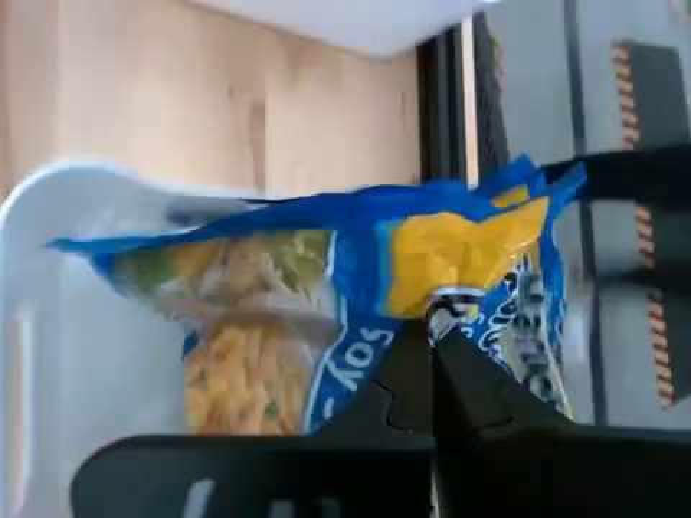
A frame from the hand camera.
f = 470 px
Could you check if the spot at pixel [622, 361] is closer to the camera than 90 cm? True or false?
False.
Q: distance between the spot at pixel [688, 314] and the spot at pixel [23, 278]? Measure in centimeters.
247.2 cm.
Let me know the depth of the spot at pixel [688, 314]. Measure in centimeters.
198.6 cm.
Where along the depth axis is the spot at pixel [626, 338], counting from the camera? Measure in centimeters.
178.6 cm.
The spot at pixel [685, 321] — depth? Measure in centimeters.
197.0 cm.
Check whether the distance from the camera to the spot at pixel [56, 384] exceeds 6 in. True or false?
True.
